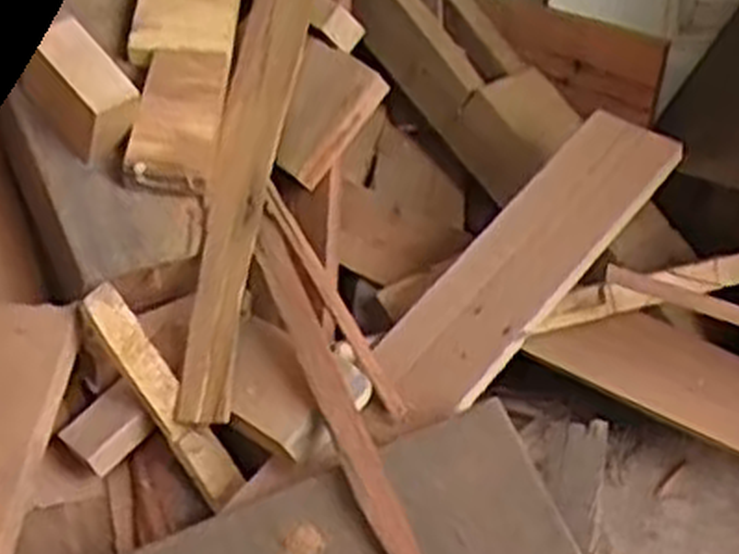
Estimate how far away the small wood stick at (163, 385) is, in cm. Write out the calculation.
Endpoints: (91, 292), (230, 498)
Actual span ≈ 14.5 cm
Span in pixels = √((230 − 91)² + (498 − 292)²) = 249 px
Focal length ≈ 1050 px
Distance = focal length × actual span ÷ span in pixels = 1050 × 14.5 ÷ 249 = 61.1 cm
